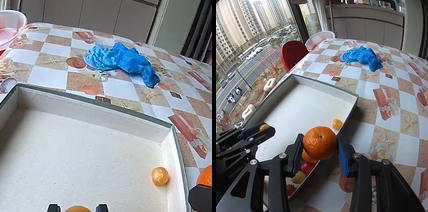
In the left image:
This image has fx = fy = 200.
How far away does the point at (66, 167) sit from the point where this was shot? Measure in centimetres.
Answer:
about 19.5 centimetres
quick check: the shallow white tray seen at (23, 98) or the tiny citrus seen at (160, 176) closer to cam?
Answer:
the tiny citrus
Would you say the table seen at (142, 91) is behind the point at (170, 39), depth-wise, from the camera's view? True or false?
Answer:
false
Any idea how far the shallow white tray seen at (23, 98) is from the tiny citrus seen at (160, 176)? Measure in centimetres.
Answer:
about 18.9 centimetres
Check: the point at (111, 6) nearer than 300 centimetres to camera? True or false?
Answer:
true
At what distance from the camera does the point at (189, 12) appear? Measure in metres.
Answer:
about 1.416 metres
